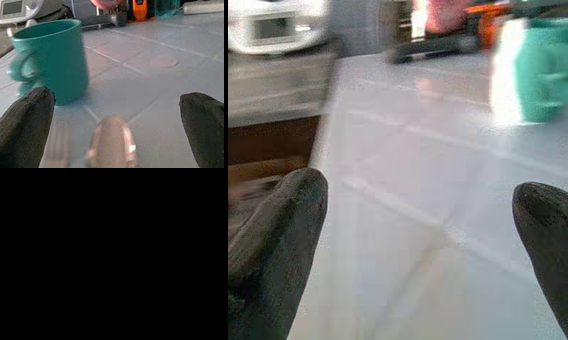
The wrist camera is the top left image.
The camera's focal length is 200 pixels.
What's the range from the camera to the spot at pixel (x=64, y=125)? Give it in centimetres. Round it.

21 centimetres

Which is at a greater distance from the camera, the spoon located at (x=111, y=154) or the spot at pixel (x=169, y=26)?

the spot at pixel (x=169, y=26)

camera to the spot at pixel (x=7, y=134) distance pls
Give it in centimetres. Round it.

6 centimetres

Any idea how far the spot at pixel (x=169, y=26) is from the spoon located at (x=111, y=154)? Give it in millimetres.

409 millimetres

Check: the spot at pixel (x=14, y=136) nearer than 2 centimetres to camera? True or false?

false

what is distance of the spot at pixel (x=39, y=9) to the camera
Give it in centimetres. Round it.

74 centimetres

